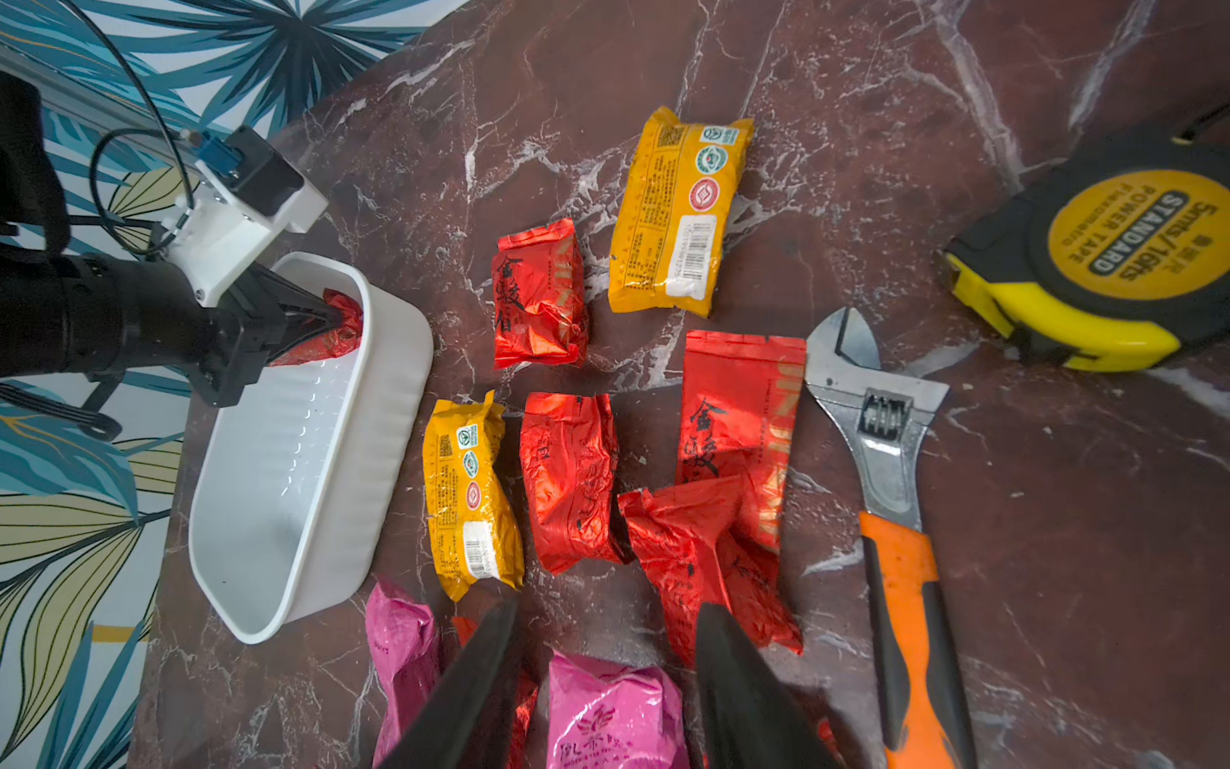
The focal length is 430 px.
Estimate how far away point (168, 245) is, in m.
0.265
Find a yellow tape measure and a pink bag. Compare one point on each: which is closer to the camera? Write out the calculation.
Yellow tape measure: at (1098, 246), depth ≈ 14.0 cm
Pink bag: at (612, 712), depth ≈ 17.6 cm
Comparison: 14.0 < 17.6
Closer: yellow tape measure
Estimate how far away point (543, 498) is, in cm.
23.1
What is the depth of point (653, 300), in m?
0.233
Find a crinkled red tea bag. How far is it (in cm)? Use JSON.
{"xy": [341, 332], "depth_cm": 35.8}
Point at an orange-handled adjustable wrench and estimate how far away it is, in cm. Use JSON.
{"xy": [893, 467], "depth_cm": 17.8}
